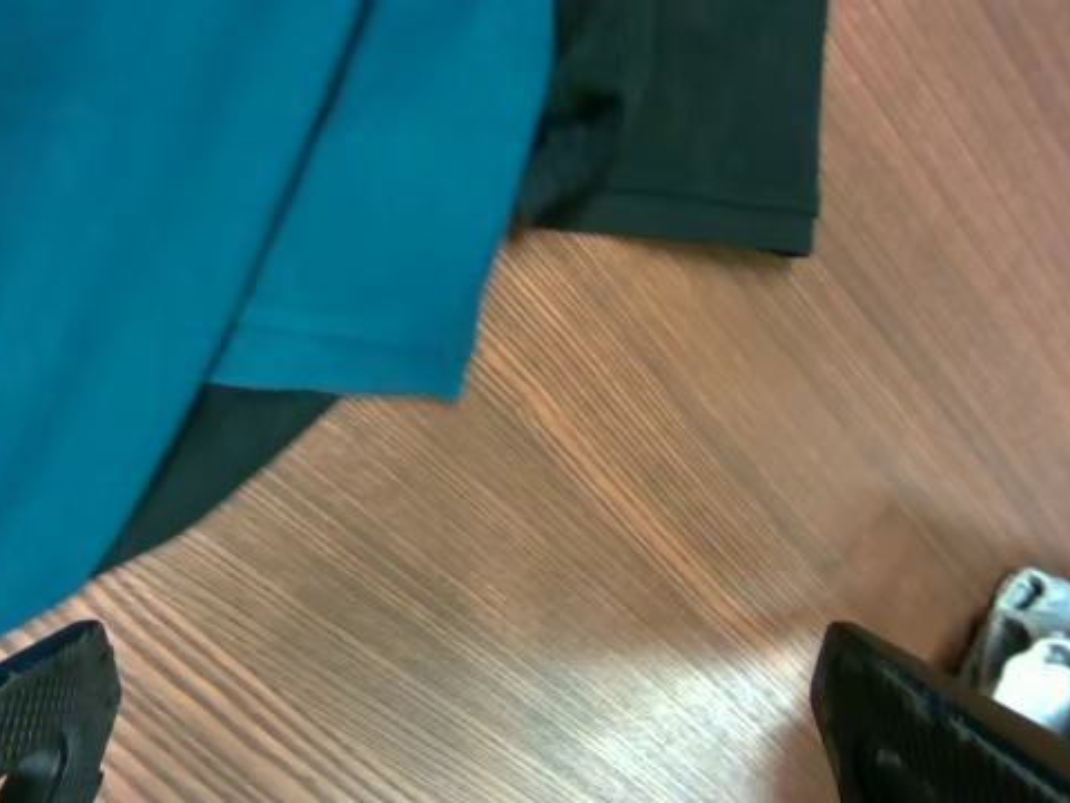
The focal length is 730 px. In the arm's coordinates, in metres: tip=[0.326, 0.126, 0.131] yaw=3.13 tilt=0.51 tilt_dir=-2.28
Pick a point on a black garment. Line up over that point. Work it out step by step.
Black garment: at (676, 148)
Spot straight below the gripper: (314, 476)
Gap right in the picture ≈ 0.124 m
Gap up in the picture ≈ 0.112 m
Picture right, in the arm's axes = (cos(yaw), sin(yaw)) = (cos(3.13), sin(3.13)) = (-1.000, 0.012)
Picture up, in the arm's axes = (-sin(yaw), cos(yaw)) = (-0.012, -1.000)
Move = gap right × picture right + gap up × picture up = 0.124 × (-1.000, 0.012) + 0.112 × (-0.012, -1.000) = (-0.125, -0.111) m
Target = tip + move = (0.326, 0.126) + (-0.125, -0.111) = (0.201, 0.015) m
Length of the move = √((-0.125)² + (-0.111)²) = 0.167 m
Lined up to begin with (within 0.02 m)? 0.167 ≥ 0.02, so no
